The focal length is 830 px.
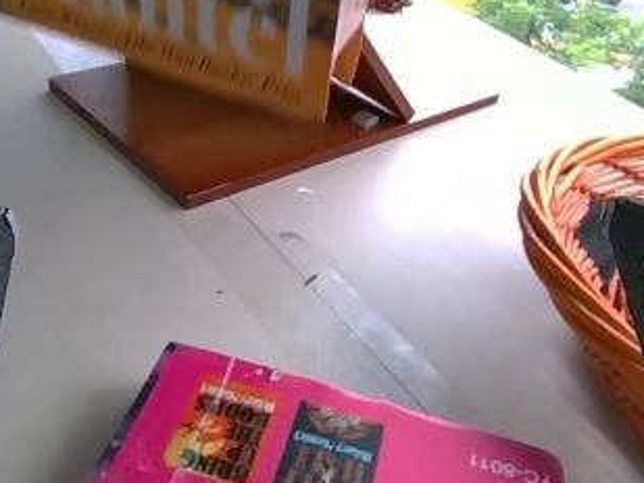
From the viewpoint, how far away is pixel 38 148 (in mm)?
476

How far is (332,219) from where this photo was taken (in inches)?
18.42

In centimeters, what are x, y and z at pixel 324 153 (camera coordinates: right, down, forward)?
(0.1, -5.6, 51.4)

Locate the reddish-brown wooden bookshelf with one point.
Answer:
[265, 130]

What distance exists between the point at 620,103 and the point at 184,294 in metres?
0.432

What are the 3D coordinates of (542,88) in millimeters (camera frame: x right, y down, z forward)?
(176, -124, 674)

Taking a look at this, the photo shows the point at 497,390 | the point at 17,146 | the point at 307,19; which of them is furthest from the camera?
the point at 17,146

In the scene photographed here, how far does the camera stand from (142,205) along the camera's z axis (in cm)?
44.9

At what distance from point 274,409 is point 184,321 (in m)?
0.085

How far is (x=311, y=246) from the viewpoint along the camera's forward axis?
1.456 ft

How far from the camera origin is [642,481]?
353 millimetres

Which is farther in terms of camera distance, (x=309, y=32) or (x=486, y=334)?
(x=486, y=334)

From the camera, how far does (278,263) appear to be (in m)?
0.427

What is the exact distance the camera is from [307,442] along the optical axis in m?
0.304

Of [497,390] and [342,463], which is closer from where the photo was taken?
[342,463]

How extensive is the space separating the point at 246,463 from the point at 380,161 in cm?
27.9

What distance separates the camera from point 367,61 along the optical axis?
52.3cm

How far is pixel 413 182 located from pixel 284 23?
0.784ft
